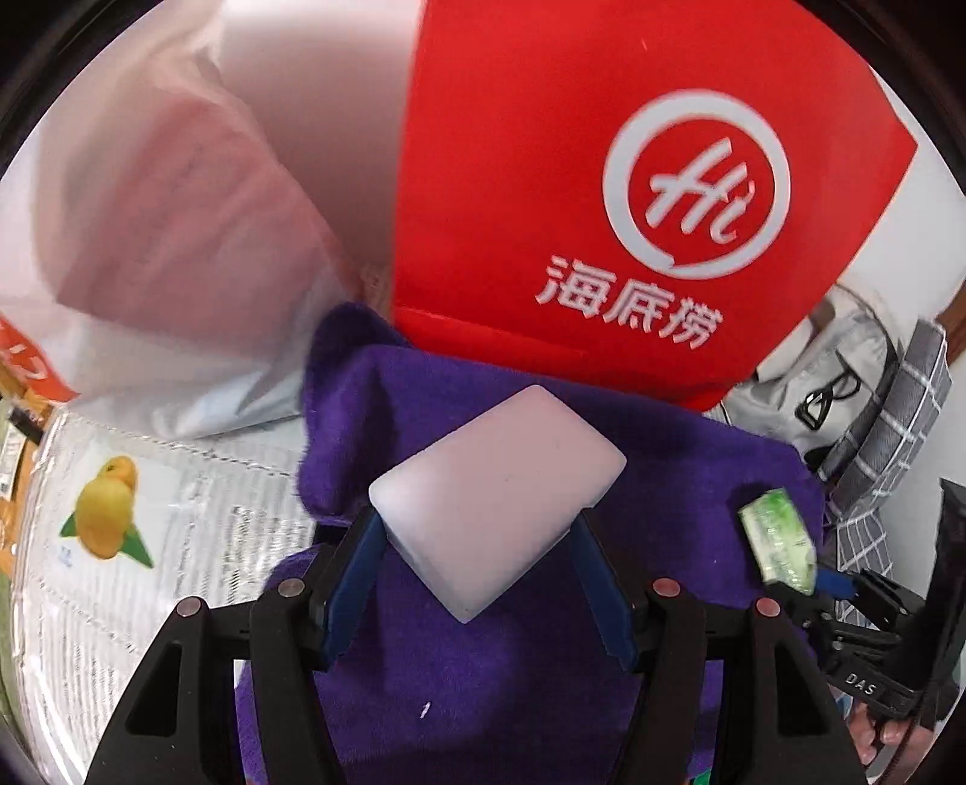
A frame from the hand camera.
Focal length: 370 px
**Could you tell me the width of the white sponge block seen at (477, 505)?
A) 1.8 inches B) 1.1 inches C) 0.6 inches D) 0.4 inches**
A) 1.8 inches

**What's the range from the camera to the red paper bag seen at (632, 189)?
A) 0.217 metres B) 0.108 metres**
B) 0.108 metres

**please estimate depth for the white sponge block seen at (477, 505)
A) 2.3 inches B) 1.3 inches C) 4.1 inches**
C) 4.1 inches

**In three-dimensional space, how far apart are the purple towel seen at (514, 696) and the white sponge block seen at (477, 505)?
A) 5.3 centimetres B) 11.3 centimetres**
B) 11.3 centimetres

